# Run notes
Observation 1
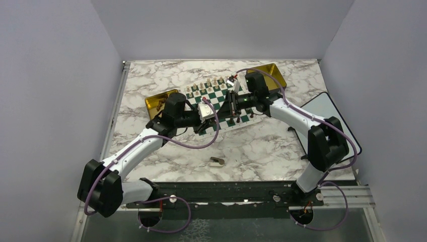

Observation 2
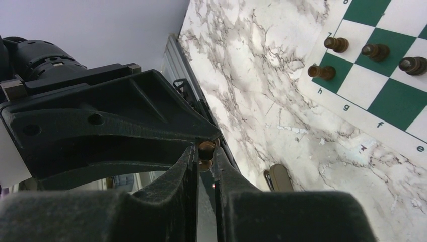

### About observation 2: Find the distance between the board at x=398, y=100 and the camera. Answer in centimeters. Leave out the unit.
20.1

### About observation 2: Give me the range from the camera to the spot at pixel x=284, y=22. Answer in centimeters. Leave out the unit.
30.8

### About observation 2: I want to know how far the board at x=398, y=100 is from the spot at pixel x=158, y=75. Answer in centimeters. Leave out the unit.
21.8

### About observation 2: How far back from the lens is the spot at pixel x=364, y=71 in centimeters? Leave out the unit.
22.4

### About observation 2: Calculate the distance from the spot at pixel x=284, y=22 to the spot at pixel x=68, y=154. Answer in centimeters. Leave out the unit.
30.3

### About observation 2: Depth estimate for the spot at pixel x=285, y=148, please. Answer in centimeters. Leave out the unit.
32.0

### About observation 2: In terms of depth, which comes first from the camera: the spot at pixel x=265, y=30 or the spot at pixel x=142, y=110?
spot at pixel x=142, y=110

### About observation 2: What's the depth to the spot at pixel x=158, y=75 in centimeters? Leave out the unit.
17.6

